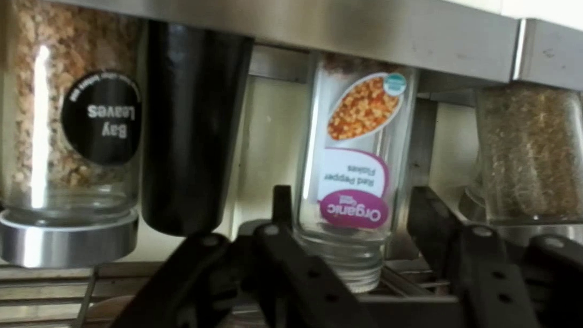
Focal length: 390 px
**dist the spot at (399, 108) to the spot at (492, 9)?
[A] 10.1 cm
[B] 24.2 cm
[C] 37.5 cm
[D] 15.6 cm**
D

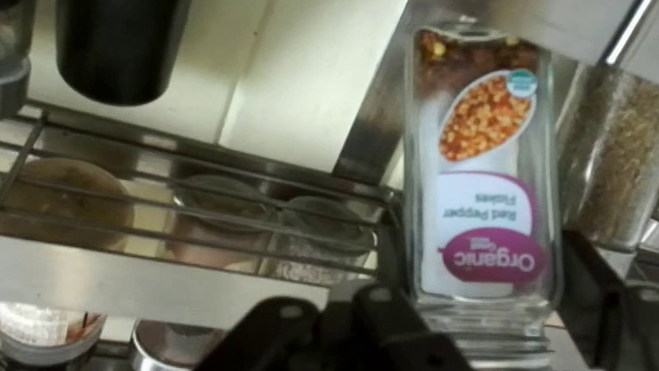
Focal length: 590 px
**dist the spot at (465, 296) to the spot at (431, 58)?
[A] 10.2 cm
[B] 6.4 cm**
B

